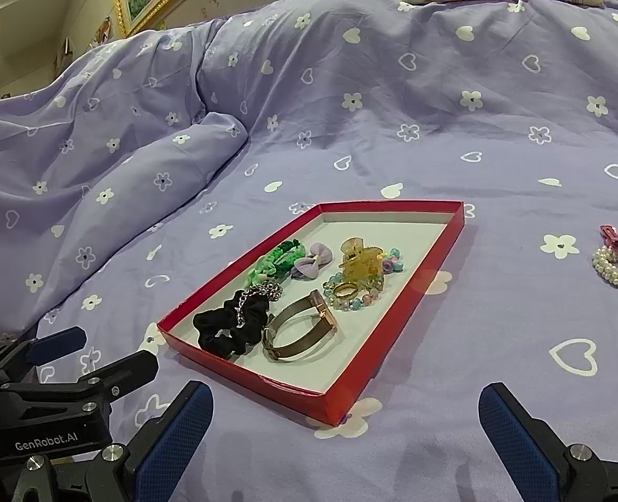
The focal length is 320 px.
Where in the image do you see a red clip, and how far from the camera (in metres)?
(612, 238), 0.206 metres

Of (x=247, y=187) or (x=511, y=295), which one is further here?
(x=247, y=187)

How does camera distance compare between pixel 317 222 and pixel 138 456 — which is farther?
pixel 317 222

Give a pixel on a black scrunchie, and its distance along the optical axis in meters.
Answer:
[227, 326], 0.277 meters

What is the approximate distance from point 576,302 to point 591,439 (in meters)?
0.13

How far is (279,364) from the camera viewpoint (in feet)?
0.74

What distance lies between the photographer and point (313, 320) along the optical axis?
0.874ft

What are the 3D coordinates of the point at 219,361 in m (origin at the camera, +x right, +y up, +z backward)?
(-0.063, -0.073, -0.207)

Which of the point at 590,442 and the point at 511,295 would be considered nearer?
the point at 590,442

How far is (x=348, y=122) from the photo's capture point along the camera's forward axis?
628 millimetres

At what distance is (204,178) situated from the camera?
2.534 feet

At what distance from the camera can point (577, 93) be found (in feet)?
1.23

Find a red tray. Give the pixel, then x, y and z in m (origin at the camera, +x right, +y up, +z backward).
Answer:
(389, 319), at (0.052, -0.044, -0.203)

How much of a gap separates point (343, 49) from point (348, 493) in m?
0.72

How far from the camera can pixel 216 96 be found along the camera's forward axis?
0.87m

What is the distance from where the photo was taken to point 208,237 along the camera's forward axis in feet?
1.72

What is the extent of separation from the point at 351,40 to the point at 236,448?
27.84 inches

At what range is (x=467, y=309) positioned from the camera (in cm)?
22.2

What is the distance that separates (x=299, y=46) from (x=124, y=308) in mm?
640

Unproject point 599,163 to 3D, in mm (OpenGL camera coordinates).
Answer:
(443, 159, -339)

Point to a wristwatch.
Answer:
(302,326)
